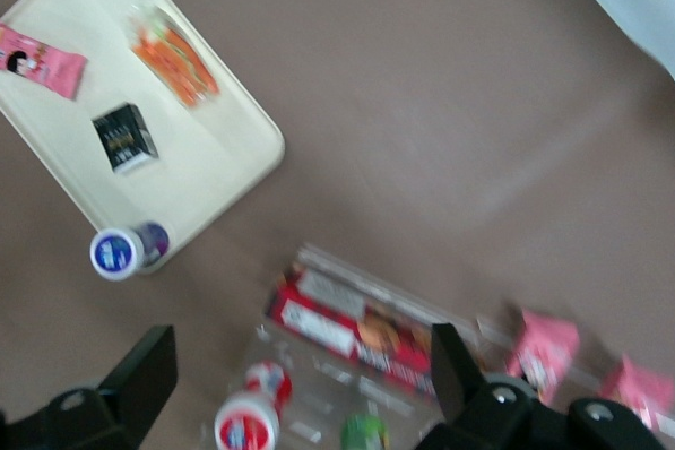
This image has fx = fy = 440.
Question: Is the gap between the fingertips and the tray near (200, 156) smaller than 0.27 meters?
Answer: nope

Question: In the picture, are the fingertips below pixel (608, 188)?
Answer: Yep.

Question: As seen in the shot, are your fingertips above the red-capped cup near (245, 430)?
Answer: Yep.

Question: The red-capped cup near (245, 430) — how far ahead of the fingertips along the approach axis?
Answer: About 0.200 meters along the axis.

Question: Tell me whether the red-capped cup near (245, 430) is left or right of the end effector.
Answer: From what I can see, left.

